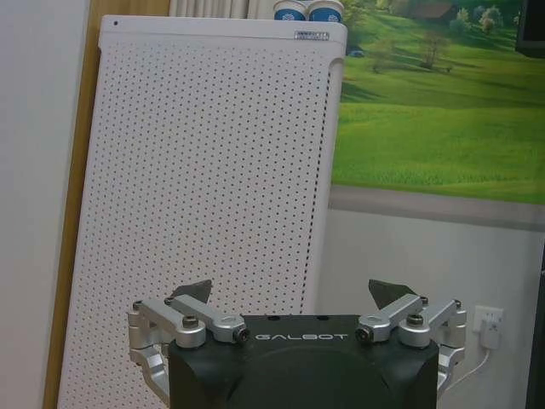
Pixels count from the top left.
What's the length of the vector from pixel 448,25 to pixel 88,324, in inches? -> Approx. 53.3 in
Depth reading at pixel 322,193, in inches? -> Approx. 27.0 in
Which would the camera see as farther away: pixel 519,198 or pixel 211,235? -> Pixel 519,198
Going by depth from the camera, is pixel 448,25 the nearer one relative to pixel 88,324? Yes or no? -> No
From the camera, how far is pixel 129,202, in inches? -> Approx. 28.9 in
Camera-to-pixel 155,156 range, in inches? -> Approx. 28.6 in
